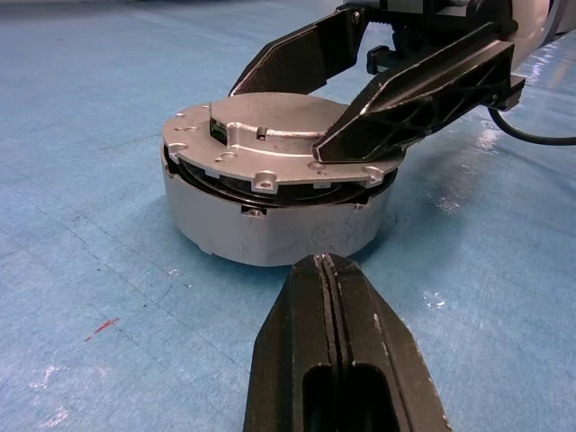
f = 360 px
### So which is further, the spot at pixel x=482, y=167 or the motor housing at x=279, y=225? Tell me briefly.
It's the spot at pixel x=482, y=167.

### What depth would a depth sensor at the camera report for the spot at pixel x=223, y=338? No need to be exact. Tell me briefly.
About 11 cm.

### How far back from the lens is the spot at pixel x=43, y=404? No need to be exact. Tell me briefly.
Approximately 9 cm.

### Checking: how far is the spot at pixel x=155, y=352 from the motor housing at x=279, y=225? No need to be exact. Tell me briefly.
It's about 5 cm.

### Q: distance between the spot at pixel x=43, y=404 and the spot at pixel x=482, y=167? No need to be exact. Tell me briefly.
Estimated: 24 cm.

### depth from camera for the spot at pixel x=231, y=100
No need to be exact. Tell me briefly.
14 cm.

### In three-dimensional space, how far apart are the spot at pixel x=427, y=337 and the spot at pixel x=223, y=338? No need to be exact. Tell me briefly.
Close to 7 cm.

